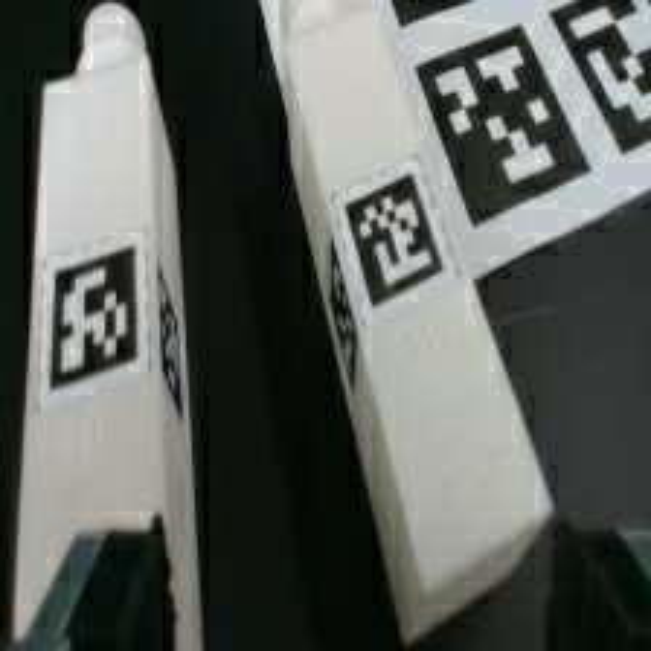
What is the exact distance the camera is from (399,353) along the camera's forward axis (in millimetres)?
110

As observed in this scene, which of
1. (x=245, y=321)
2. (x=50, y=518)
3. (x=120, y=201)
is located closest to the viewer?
(x=50, y=518)

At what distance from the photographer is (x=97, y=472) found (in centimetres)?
10.1

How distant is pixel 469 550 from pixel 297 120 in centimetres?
8.6

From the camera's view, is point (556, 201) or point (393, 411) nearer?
point (393, 411)

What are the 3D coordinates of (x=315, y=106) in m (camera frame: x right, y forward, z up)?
(-0.004, 0.135, 0.036)

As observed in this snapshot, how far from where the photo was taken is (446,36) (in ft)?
0.619

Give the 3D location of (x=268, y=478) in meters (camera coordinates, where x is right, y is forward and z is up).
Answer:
(-0.018, 0.132, -0.026)

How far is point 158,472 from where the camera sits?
0.333 feet

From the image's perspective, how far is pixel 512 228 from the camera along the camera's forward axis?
15.8cm

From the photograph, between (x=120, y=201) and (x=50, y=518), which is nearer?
(x=50, y=518)

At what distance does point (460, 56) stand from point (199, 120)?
10.4 cm

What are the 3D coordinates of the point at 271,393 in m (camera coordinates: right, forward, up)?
(-0.018, 0.140, -0.013)

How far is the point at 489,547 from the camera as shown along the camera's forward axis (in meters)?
0.096

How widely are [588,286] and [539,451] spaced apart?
1.60 inches

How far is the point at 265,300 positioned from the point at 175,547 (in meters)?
0.059

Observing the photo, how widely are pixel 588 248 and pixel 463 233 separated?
42mm

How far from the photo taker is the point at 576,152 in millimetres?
169

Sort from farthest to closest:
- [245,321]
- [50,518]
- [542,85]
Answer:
1. [542,85]
2. [245,321]
3. [50,518]

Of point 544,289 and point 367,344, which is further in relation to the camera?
point 544,289

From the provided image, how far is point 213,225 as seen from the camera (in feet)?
0.526

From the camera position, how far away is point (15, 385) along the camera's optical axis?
14.2 centimetres

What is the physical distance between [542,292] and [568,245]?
0.61 inches
